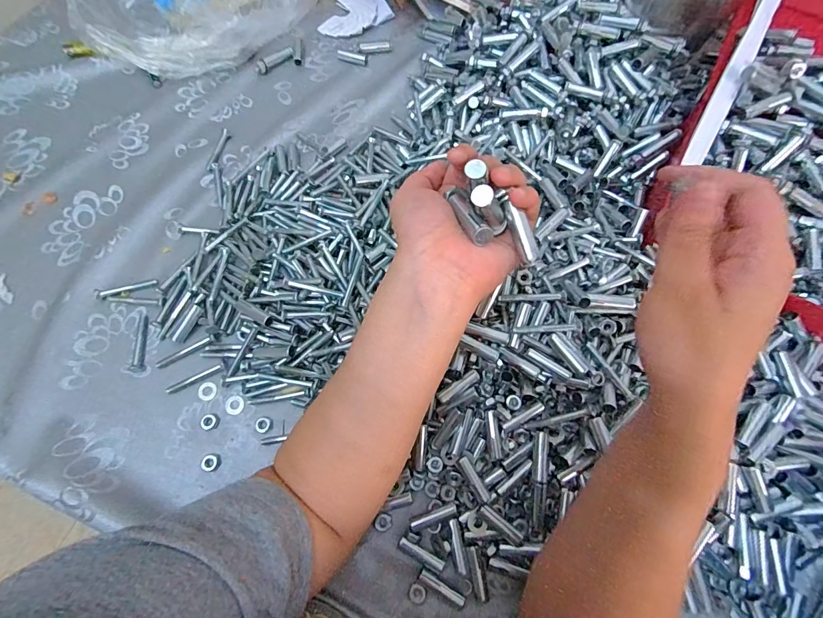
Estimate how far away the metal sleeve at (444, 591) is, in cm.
31.7
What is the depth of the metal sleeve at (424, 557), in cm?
32.6
